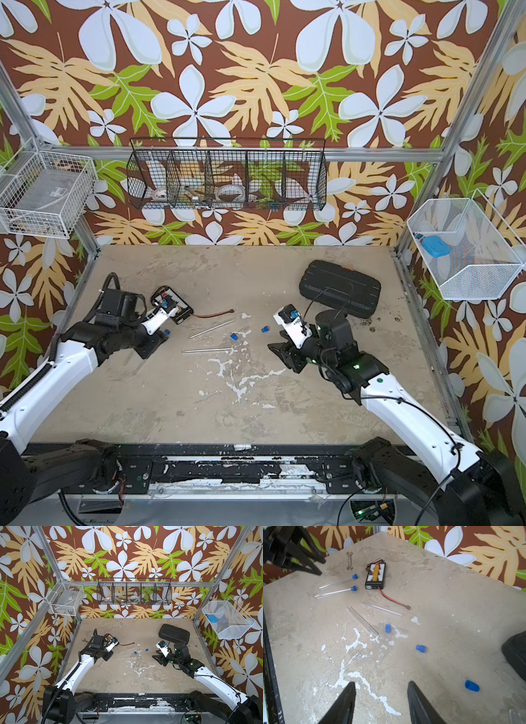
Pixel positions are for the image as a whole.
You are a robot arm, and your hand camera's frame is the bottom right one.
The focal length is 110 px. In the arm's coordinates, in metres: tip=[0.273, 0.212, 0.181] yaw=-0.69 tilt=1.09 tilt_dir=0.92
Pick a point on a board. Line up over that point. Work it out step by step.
Board: at (375, 577)
Going straight down, the gripper lands at: (387, 701)
Offset right in the picture ≈ -0.036 m
Offset up in the picture ≈ 0.361 m
Picture right, in the arm's axes = (cos(yaw), sin(yaw)) = (cos(-0.69), sin(-0.69)) = (0.771, -0.637)
Picture up, in the arm's axes = (-sin(yaw), cos(yaw)) = (0.637, 0.771)
Move = offset right × picture right + offset up × picture up = -0.036 × (0.771, -0.637) + 0.361 × (0.637, 0.771) = (0.202, 0.301) m
Goal = tip + move = (0.273, 0.212) + (0.202, 0.301) = (0.475, 0.513) m
Length of the move = √(0.202² + 0.301²) = 0.362 m
Already lined up (within 0.02 m)? 0.362 ≥ 0.02, so no
